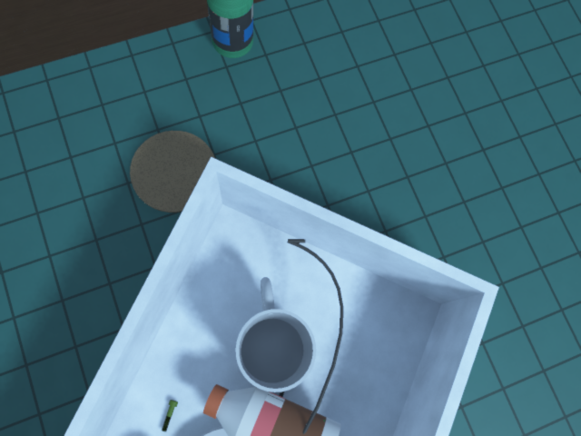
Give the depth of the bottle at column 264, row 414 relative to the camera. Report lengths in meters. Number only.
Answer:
0.493
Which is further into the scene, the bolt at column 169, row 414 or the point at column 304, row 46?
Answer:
point at column 304, row 46
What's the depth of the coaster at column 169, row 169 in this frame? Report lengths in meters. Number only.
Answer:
0.625
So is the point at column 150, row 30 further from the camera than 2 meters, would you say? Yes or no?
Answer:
no
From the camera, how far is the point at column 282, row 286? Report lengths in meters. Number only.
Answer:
0.601
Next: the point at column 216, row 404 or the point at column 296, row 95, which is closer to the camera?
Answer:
point at column 216, row 404
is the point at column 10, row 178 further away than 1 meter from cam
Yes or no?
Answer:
no
